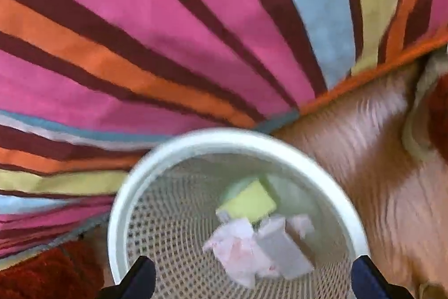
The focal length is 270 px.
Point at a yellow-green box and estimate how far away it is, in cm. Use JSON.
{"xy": [251, 199], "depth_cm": 38.7}
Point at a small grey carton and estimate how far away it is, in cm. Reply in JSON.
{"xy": [288, 252], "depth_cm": 36.8}
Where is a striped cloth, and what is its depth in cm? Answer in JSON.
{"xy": [117, 25], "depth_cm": 8.8}
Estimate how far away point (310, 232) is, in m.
0.394
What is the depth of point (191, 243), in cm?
38.0
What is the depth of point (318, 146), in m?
0.417
